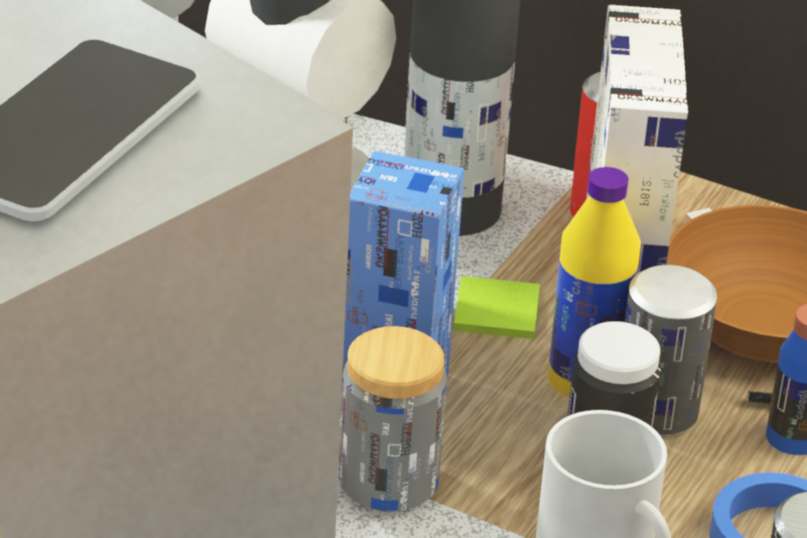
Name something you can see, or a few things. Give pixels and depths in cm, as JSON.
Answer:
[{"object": "box", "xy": [403, 249], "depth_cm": 177.5}, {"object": "jar", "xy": [392, 419], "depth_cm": 172.7}]

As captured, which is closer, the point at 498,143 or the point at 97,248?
the point at 97,248

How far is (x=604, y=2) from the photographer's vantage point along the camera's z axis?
2.425 meters

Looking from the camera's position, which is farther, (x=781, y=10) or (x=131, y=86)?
(x=781, y=10)

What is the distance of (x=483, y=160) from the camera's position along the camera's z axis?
2.040 m

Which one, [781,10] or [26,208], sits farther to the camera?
[781,10]

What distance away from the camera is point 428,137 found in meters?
2.029

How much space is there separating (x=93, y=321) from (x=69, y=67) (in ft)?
0.570

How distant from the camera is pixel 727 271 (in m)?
2.028

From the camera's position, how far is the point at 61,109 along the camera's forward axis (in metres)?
1.278

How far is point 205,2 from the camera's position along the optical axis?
8.588 feet

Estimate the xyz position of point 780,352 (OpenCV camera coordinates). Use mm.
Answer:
(285, 63, 1831)

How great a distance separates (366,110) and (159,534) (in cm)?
132.5

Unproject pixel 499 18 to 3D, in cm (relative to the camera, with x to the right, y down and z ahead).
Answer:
(7.8, -20.3, 196.2)

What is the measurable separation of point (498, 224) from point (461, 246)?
49 millimetres

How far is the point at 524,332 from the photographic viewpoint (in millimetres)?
1962

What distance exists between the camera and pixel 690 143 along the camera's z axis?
247.5cm

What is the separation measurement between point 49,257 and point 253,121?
0.162 m
